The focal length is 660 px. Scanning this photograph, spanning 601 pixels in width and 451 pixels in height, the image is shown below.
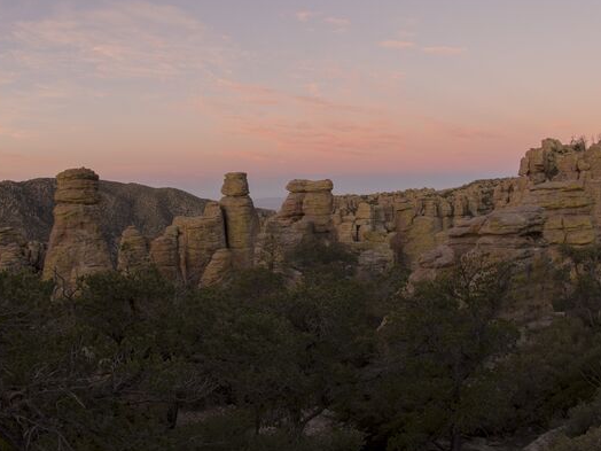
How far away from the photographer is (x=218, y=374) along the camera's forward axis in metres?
14.9

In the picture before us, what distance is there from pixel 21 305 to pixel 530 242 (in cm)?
3340

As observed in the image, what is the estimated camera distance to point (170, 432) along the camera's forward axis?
1215 cm

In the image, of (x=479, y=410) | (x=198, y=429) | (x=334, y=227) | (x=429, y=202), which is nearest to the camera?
(x=198, y=429)

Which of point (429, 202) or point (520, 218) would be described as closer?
point (520, 218)

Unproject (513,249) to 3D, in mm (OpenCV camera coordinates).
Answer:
(11259, 1218, 36411)

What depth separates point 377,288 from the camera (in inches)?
1404

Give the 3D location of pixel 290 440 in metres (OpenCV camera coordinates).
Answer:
(-0.23, 4.26, 13.59)

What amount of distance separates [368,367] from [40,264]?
2298 cm

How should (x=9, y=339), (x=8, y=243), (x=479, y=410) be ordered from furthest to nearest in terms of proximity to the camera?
1. (x=8, y=243)
2. (x=479, y=410)
3. (x=9, y=339)

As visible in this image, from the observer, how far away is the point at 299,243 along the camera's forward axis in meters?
44.1

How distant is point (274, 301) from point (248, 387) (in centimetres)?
619

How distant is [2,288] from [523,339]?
24.9 m

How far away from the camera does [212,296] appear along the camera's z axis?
56.4 ft

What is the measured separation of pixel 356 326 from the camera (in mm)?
21613

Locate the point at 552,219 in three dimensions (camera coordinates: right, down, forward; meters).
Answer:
(13.81, -0.39, 37.74)

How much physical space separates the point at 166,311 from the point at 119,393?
20.5ft

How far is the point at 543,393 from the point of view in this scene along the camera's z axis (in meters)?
21.0

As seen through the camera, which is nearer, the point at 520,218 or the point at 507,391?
the point at 507,391

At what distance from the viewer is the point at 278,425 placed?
51.3ft

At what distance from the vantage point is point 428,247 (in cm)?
5458

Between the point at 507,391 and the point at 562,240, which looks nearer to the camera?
the point at 507,391

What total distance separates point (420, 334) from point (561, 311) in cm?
1604
